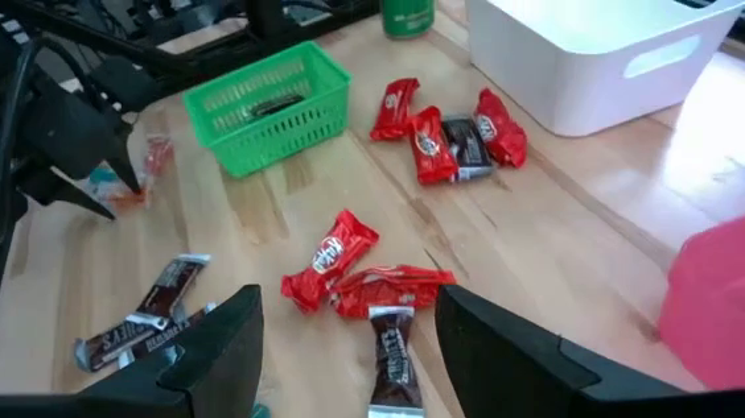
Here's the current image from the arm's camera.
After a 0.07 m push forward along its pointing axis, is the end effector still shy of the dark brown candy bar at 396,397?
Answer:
Yes.
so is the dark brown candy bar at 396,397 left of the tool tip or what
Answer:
No.
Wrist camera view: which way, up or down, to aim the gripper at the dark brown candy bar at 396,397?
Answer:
Down.
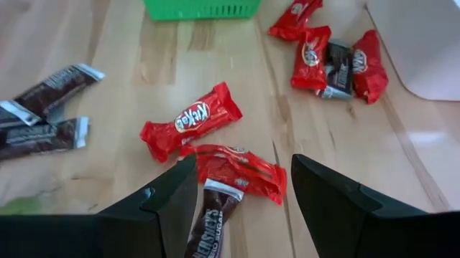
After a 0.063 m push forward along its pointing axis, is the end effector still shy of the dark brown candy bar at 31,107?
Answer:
Yes.
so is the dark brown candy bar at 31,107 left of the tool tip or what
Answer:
Yes.
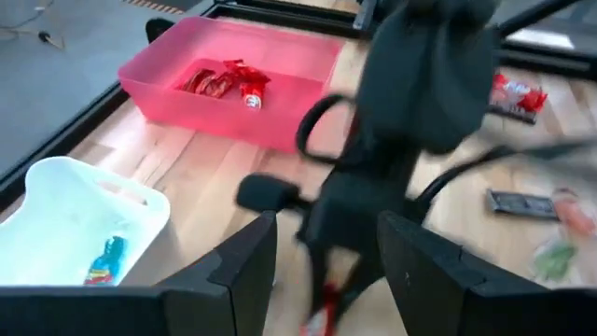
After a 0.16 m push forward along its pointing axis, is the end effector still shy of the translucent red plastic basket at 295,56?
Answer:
Yes.
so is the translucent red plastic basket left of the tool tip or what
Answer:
Yes.
